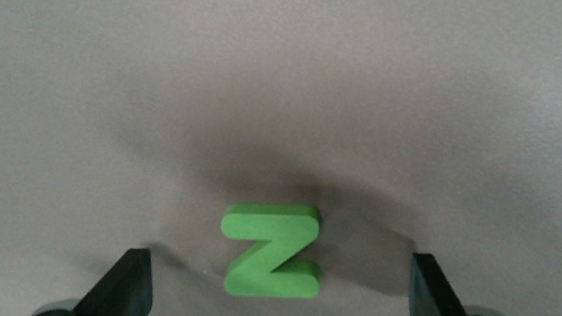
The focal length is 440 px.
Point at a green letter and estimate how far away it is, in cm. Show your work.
Pixel: (266, 272)
Endpoints: (270, 205), (270, 296)
Size in the image = 296 - 205 = 91 px
True size ≈ 3.1 cm
Depth = focal length * true size / size in the image = 440 * 3.1 / 91 = 15.0 cm
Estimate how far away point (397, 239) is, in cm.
14.8
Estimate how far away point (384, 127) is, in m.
0.142
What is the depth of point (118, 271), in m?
0.132
